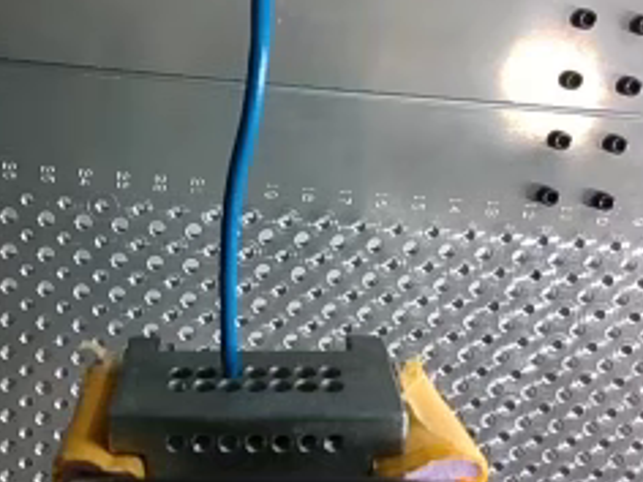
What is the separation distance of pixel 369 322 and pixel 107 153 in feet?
0.565

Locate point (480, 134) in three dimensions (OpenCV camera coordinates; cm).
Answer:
(8.3, -5.5, 44.4)

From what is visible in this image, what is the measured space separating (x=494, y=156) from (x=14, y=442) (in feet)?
1.041

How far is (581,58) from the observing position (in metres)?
0.438

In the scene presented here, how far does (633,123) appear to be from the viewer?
45.0cm

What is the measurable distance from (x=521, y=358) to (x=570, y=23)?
18.3 centimetres

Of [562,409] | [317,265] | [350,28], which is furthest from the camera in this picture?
[562,409]

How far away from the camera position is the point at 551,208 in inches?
18.05

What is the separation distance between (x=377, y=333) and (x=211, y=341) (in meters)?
0.095

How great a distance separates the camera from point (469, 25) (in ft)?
1.406

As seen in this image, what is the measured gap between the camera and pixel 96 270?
444mm

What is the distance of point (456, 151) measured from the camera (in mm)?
445

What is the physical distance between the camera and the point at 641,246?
0.469 metres

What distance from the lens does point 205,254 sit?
446 mm

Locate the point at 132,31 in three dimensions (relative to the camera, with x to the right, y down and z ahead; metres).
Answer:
(-0.096, -0.106, 0.412)

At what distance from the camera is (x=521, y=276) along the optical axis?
1.534 feet

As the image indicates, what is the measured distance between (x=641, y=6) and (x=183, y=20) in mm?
229

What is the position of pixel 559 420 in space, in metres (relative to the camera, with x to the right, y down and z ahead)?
(0.139, 0.106, 0.495)

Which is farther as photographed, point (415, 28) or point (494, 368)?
point (494, 368)

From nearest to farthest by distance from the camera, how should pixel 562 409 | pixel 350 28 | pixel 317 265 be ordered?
pixel 350 28
pixel 317 265
pixel 562 409

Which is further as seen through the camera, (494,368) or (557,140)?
(494,368)

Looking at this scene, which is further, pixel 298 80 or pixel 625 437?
pixel 625 437

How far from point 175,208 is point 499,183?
0.572ft
